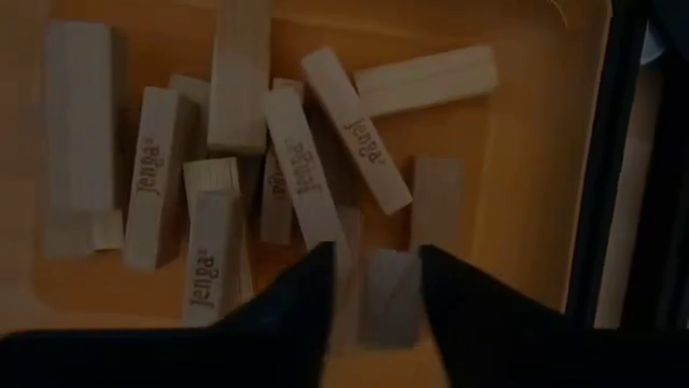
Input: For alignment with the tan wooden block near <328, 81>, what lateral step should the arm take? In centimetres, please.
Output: About 1.9 centimetres to the left.
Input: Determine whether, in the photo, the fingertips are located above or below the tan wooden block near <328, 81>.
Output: The fingertips appear below the tan wooden block near <328, 81> in the photo.
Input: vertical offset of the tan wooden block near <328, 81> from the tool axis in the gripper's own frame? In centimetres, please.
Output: 4.9 centimetres up in the wrist view.
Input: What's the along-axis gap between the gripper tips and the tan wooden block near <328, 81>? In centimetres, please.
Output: 6.1 centimetres from the fingertips.
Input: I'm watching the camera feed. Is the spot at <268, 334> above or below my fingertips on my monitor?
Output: In the picture, the spot at <268, 334> is below the fingertips.
